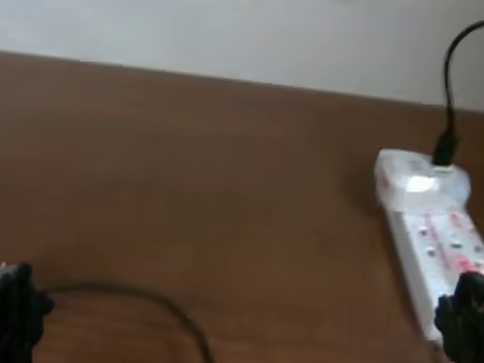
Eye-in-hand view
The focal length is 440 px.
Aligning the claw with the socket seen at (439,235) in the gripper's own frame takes 148 mm right and 143 mm down.
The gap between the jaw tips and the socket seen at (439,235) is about 288 mm.
